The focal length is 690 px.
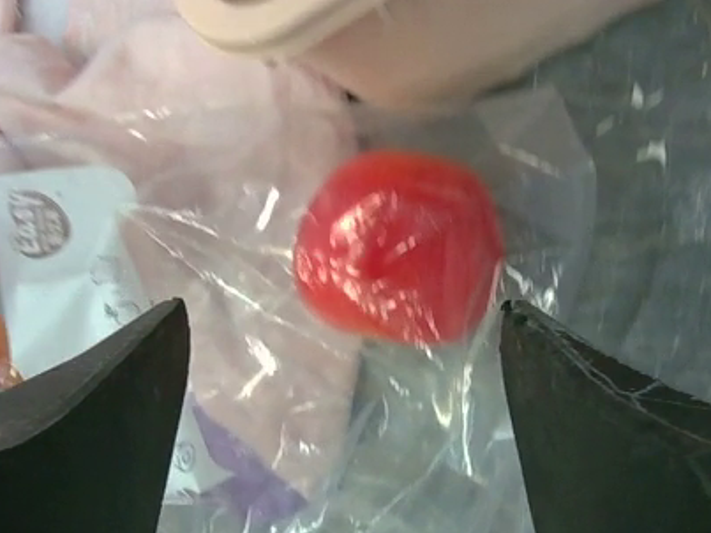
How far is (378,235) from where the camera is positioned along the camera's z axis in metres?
0.230

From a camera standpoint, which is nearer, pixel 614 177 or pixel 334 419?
pixel 614 177

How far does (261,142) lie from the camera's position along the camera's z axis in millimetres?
302

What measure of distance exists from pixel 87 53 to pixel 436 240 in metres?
0.280

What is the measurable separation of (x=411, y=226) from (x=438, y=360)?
0.284ft

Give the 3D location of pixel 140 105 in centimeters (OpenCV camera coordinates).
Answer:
(-10.0, -7.5, 31.5)

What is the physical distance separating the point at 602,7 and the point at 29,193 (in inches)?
9.01

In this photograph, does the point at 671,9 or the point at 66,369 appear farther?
the point at 671,9

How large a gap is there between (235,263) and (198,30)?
0.510 feet

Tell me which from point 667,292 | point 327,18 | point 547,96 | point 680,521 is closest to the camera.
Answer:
point 680,521

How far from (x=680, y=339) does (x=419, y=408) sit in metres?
0.107

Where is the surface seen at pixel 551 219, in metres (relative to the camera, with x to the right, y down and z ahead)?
(0.081, -0.020, 0.285)

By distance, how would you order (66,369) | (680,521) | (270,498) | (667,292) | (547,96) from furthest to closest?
(270,498)
(547,96)
(667,292)
(66,369)
(680,521)

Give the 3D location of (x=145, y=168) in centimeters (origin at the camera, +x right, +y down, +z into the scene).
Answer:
(-9.9, -4.6, 32.2)

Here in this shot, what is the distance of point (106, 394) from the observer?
10.0 centimetres

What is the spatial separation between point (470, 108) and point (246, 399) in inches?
6.60

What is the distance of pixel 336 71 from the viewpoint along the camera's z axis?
224mm

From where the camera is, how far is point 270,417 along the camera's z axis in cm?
31.3

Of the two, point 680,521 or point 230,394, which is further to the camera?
point 230,394

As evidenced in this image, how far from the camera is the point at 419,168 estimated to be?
24.1 centimetres

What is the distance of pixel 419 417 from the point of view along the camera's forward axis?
0.968 ft

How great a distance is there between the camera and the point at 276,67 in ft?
0.991

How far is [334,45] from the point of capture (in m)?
0.199
